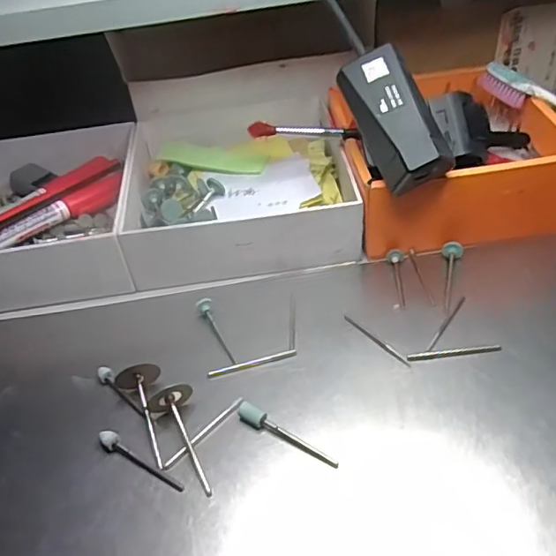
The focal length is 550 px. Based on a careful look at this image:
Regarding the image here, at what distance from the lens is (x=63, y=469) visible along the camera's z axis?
0.236m

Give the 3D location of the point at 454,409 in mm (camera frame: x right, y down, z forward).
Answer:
(76, 56, 237)

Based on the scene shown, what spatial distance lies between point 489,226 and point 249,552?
0.691 ft

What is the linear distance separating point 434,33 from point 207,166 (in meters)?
0.173

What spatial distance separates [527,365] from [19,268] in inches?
11.83

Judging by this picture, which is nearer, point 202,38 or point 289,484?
point 289,484

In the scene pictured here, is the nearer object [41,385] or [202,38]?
[41,385]

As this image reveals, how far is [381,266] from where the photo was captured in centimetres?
31.1

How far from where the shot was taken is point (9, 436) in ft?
0.820

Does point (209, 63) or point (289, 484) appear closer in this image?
point (289, 484)

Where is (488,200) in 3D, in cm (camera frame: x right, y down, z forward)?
(11.2, -4.1, 29.5)

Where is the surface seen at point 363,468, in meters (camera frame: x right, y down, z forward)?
(0.034, 0.076, 0.219)

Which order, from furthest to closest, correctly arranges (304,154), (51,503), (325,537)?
(304,154) > (51,503) > (325,537)

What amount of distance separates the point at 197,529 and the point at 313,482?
4.8 centimetres

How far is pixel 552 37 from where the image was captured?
37.4 centimetres

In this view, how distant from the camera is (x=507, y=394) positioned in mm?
240

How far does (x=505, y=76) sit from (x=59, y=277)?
12.20 inches

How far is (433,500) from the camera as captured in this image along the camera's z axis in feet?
0.678

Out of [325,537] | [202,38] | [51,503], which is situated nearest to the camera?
[325,537]

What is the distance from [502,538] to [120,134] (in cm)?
33.8

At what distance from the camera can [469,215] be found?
30.0 cm

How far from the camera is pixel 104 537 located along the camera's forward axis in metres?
0.212

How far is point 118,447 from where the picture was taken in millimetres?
236
